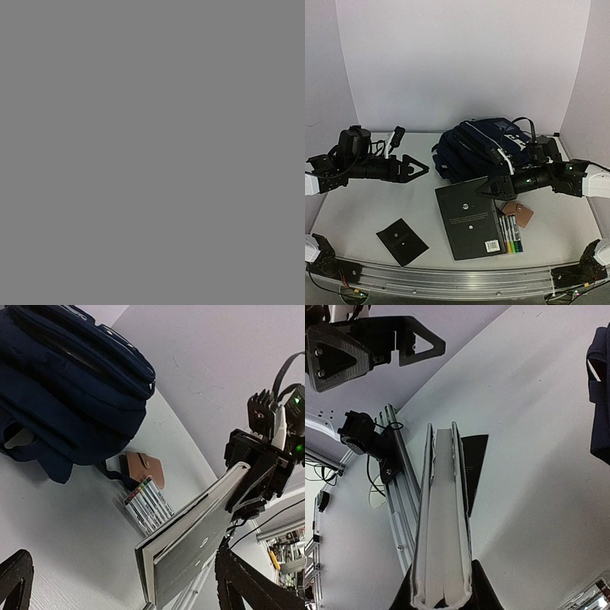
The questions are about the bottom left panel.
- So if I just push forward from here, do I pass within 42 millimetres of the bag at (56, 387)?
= no
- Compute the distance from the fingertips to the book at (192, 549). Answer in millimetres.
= 132
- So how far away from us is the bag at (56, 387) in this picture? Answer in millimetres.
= 250
